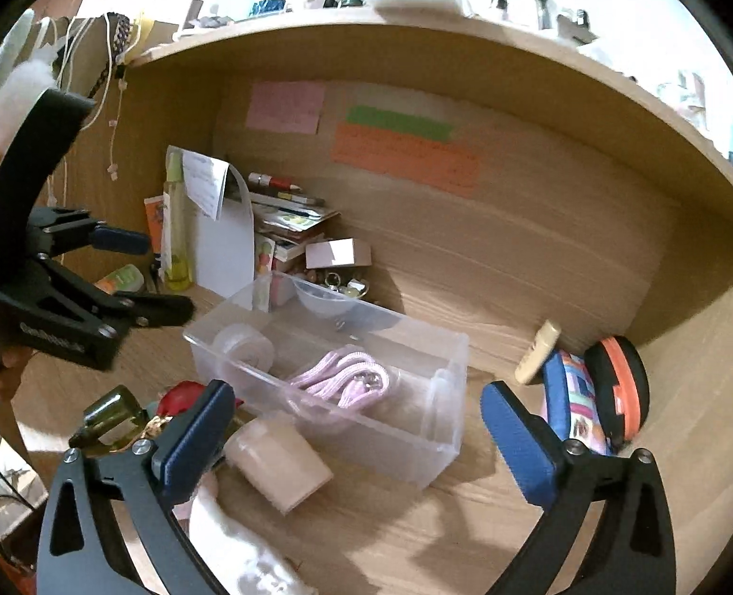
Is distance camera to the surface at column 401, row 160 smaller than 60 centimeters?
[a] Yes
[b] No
a
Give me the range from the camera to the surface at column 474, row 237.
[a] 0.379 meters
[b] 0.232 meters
a
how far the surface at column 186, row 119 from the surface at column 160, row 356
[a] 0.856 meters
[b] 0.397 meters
b
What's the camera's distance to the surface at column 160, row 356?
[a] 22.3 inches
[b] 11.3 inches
b
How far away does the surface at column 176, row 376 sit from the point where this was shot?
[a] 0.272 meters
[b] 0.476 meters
a
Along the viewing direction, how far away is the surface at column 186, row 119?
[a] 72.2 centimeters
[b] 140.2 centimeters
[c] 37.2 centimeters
c
